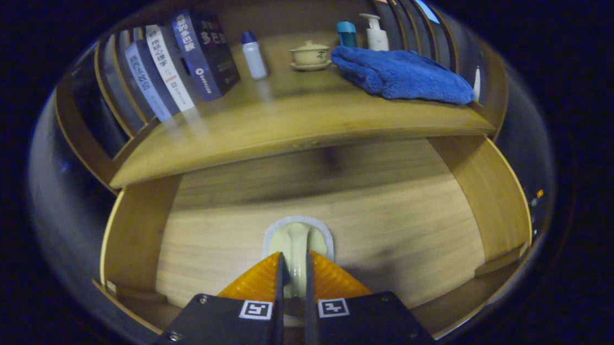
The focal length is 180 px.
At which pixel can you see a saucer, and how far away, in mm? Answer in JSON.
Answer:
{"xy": [310, 67], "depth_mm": 283}

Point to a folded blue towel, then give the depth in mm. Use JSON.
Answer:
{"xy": [400, 74], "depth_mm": 143}

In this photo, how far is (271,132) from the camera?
0.488 feet

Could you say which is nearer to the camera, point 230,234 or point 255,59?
point 230,234

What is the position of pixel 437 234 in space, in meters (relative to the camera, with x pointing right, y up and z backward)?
(0.178, -0.089, -0.180)

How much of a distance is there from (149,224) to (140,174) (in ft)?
0.36

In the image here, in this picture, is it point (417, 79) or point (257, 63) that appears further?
point (257, 63)

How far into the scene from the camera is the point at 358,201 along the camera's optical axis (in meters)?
0.23

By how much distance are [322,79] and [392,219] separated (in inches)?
10.22

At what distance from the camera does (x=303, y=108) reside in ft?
0.57

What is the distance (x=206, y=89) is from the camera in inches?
9.37

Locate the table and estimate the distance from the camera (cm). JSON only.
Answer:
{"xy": [291, 125], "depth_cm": 15.3}

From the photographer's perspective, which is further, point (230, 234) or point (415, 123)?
point (230, 234)

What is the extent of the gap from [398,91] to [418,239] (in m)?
0.20

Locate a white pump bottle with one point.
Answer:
(377, 32)

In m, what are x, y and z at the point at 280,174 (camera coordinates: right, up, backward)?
(-0.041, -0.004, -0.279)

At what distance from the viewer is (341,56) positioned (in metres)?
0.22

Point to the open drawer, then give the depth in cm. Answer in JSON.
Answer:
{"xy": [323, 212], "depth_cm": 22.6}

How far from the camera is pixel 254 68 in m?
0.28

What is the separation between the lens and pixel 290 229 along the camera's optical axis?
155mm

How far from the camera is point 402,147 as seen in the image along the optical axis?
0.30 m

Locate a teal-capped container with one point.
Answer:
[346, 34]

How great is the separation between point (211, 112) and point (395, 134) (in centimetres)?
23.0
